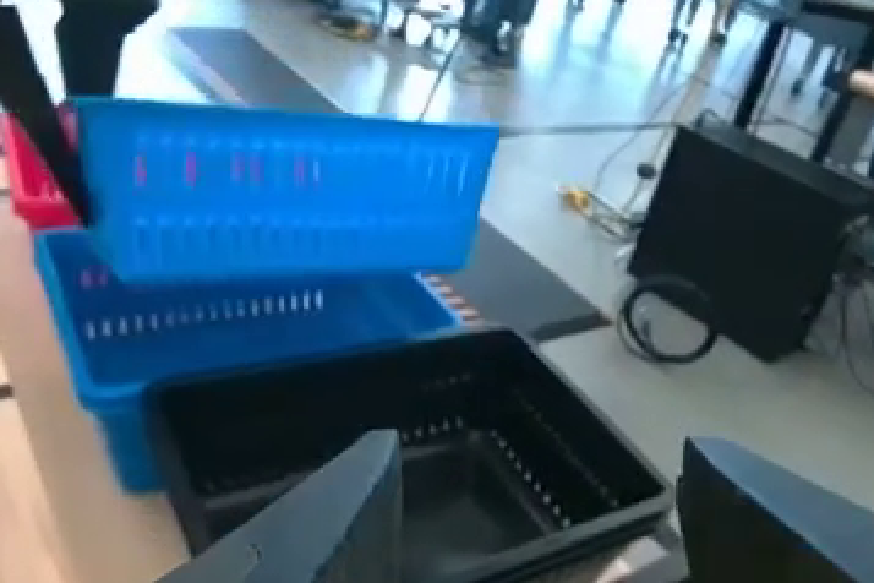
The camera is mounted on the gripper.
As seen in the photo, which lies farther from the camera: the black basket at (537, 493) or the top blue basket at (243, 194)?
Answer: the black basket
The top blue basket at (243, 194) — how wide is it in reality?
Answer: 57 millimetres
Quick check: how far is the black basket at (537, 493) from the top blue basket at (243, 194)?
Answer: 167 millimetres
